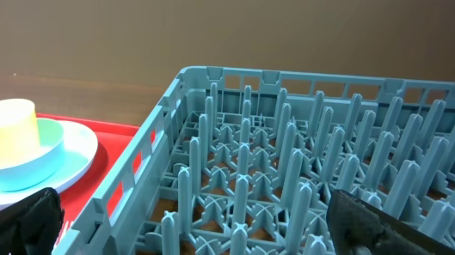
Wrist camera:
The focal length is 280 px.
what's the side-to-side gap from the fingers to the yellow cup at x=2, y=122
0.228 meters to the left.
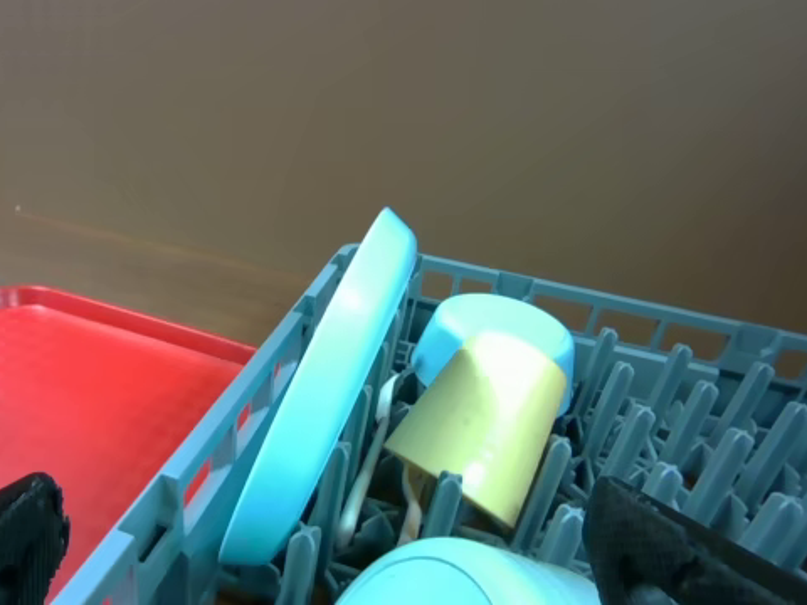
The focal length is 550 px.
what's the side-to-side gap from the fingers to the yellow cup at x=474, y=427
0.072 meters to the right.
